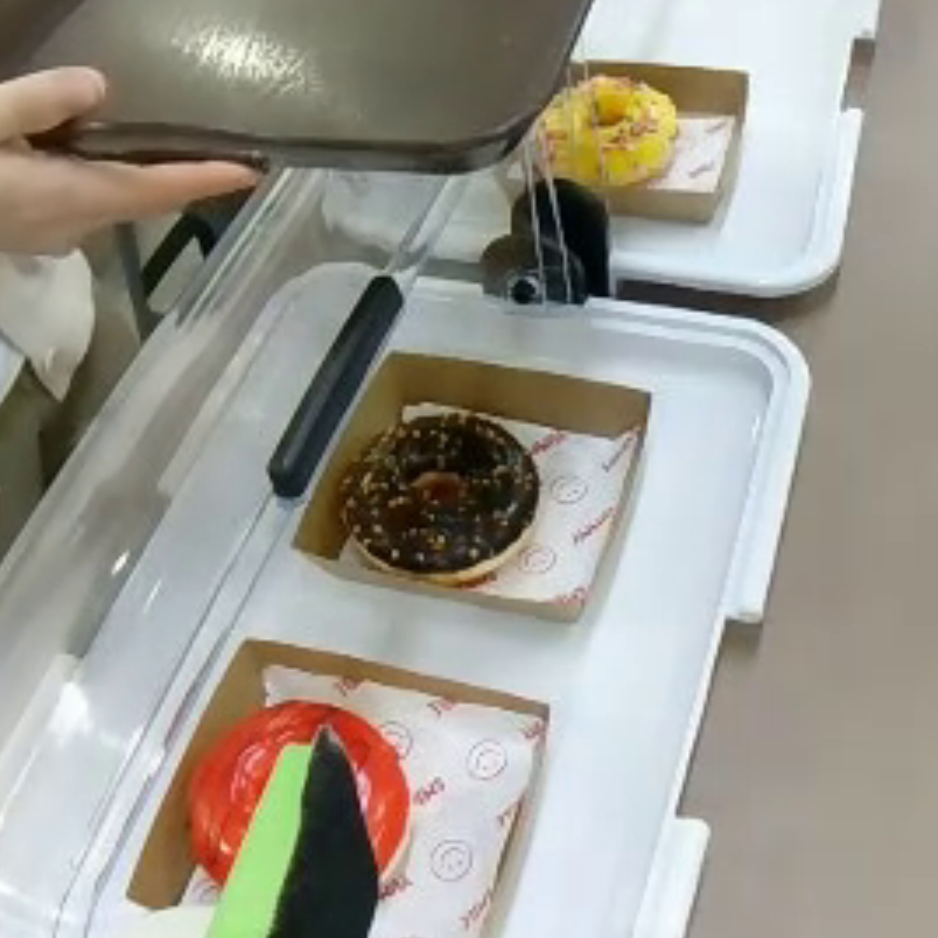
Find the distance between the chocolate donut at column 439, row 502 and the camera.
58.6 centimeters
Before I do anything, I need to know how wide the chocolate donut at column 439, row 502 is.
9.1 centimeters
